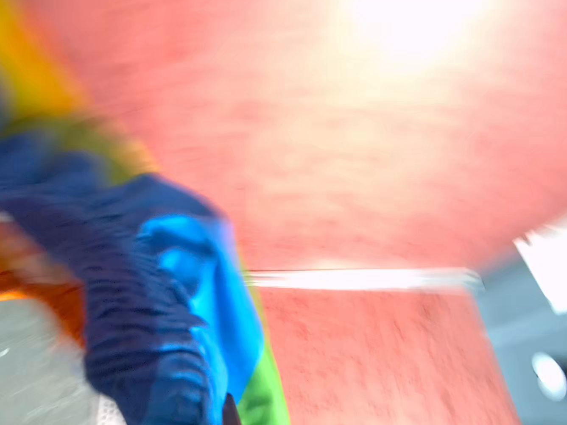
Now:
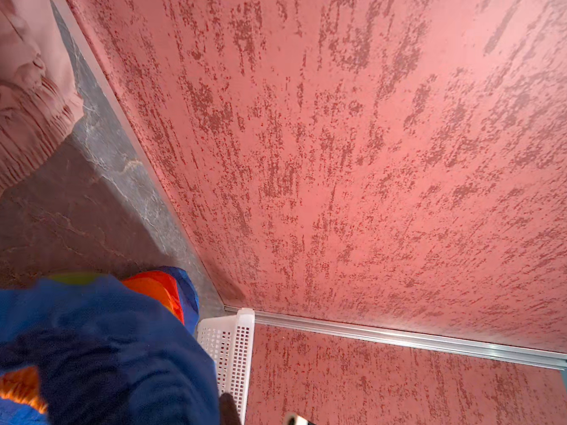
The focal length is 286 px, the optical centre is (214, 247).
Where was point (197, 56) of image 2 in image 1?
out of view
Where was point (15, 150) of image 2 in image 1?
moved
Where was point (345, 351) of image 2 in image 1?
[284, 301]
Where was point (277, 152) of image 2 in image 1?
out of view
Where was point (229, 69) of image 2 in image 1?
out of view
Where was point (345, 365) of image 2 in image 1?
[283, 315]
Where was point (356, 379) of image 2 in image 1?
[295, 328]
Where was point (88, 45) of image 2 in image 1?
out of view
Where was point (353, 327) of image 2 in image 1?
[288, 274]
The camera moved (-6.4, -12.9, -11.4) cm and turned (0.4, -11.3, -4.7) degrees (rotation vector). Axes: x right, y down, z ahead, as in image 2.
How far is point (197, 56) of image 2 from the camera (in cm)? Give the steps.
In image 1: out of view, so can't triangulate
Depth by eye ≈ 31.4 cm
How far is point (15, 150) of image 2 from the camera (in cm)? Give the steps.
In image 1: it moved, so can't triangulate
Depth by eye ≈ 16.0 cm
